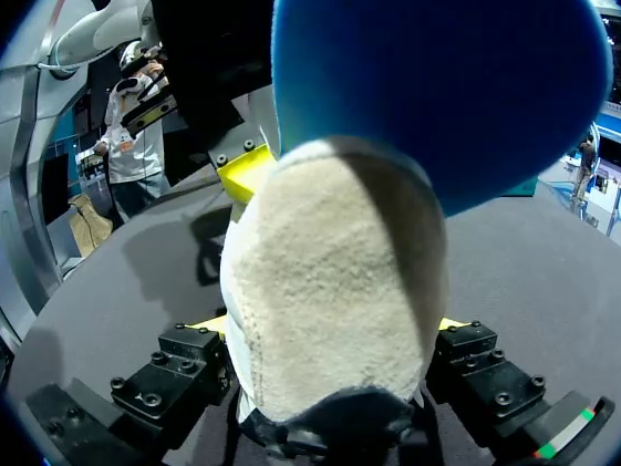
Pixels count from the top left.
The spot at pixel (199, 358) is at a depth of 2.6 in.
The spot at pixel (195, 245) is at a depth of 10.3 in.
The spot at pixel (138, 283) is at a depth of 7.6 in.
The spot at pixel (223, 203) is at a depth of 15.5 in.
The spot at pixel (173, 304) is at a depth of 6.7 in.
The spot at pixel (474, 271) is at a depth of 7.2 in.
